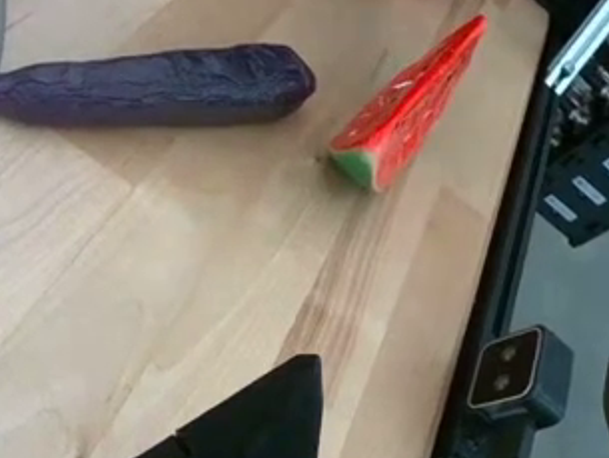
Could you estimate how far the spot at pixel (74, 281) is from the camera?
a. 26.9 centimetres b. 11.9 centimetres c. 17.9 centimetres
a. 26.9 centimetres
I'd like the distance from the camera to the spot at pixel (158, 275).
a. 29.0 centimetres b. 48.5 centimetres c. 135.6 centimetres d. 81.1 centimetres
a. 29.0 centimetres
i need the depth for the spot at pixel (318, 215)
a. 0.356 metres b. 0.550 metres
a. 0.356 metres
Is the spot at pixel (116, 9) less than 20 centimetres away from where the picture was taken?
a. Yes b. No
b. No
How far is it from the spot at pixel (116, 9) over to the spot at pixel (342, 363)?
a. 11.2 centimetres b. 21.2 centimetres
b. 21.2 centimetres
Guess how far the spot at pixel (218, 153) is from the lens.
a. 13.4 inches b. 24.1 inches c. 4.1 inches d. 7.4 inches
a. 13.4 inches
